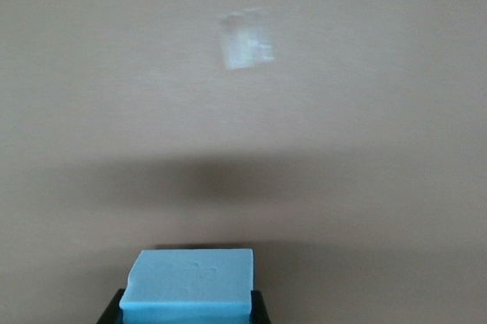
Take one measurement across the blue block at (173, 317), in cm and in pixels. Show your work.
Physical span ≈ 5.1 cm
Edges: (123, 317), (248, 317)
Span in the image = 248 − 123 = 125 px
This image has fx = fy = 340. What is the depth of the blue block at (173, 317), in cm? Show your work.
Depth = focal length × physical span / span in the image = 340 × 5.1 / 125 = 13.9 cm
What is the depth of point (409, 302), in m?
0.202
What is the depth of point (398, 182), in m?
0.189
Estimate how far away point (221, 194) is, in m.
0.195
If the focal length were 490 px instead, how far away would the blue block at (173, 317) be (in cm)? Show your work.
Depth = focal length × physical span / span in the image = 490 × 5.1 / 125 = 20.0 cm
